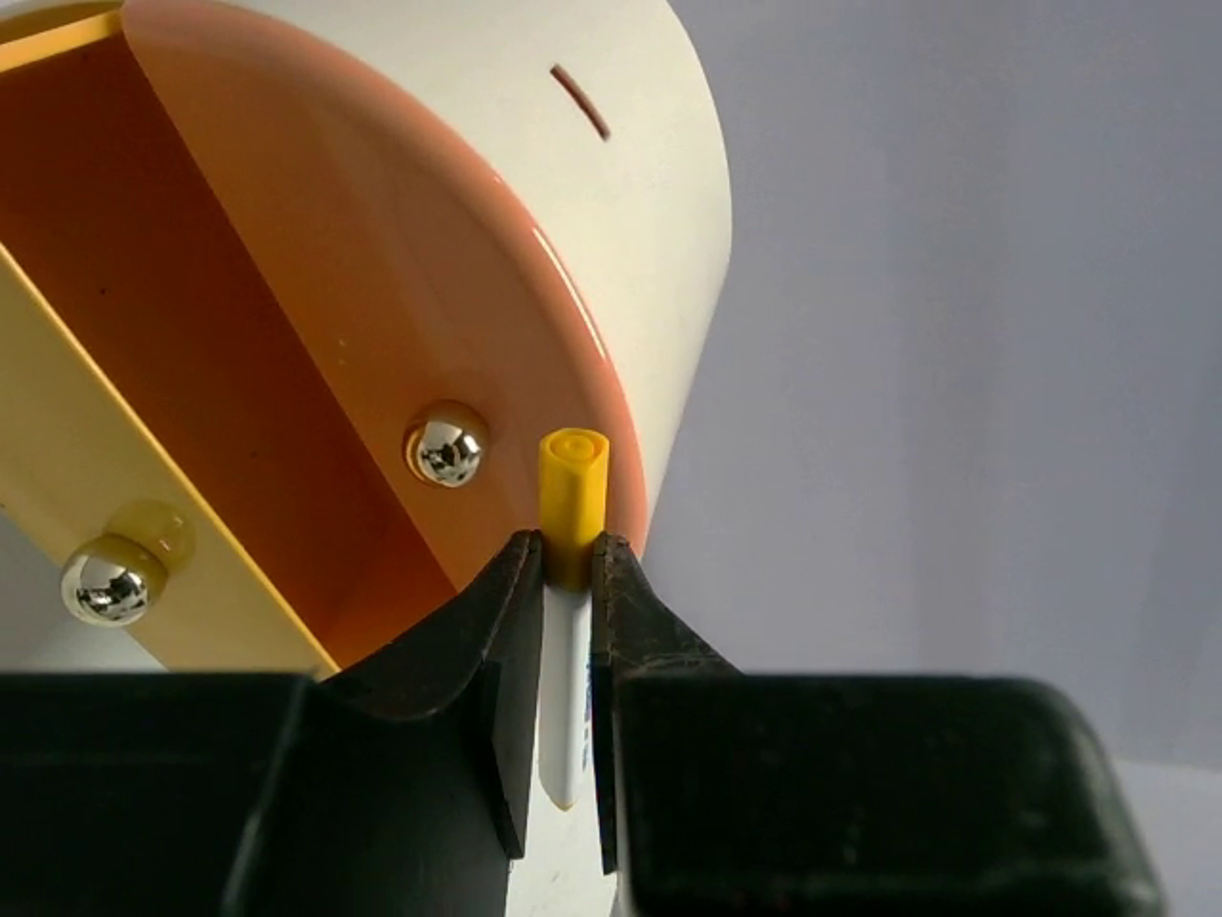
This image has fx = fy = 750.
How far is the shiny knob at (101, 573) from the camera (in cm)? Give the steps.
Real span ≈ 2.2 cm
Endpoints: (78, 550), (143, 615)
Apparent span = sqrt((143 - 78)^2 + (615 - 550)^2) = 92 px
Depth = focal length * real span / apparent span = 750 * 2.2 / 92 = 17.9 cm
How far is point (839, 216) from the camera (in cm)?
54.2
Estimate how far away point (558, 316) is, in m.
0.17
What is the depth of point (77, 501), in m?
0.18
